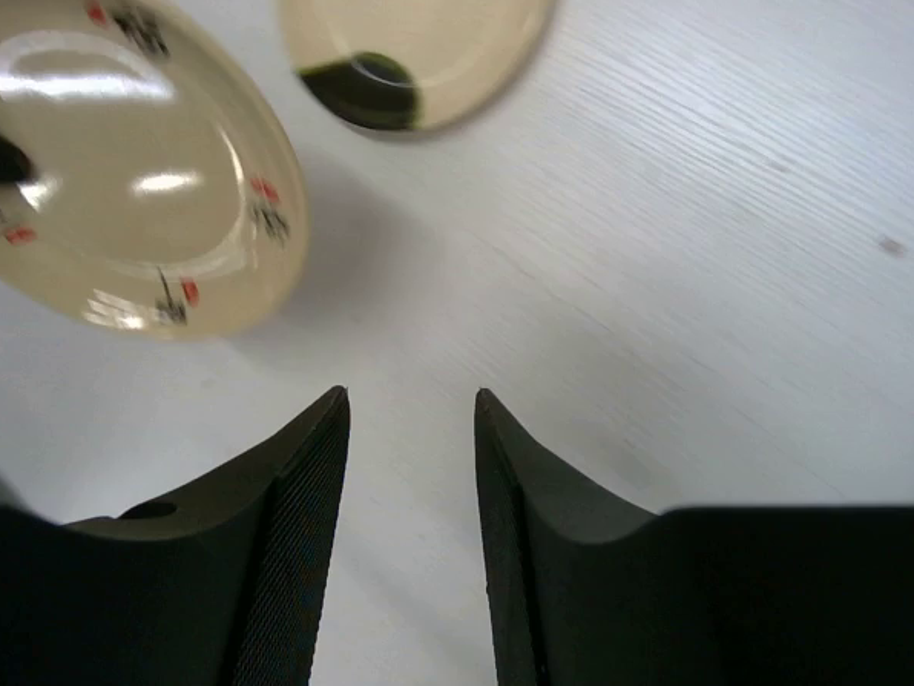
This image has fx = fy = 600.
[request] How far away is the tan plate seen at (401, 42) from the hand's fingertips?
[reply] About 23.6 cm.
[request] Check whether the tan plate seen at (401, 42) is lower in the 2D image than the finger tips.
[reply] No.
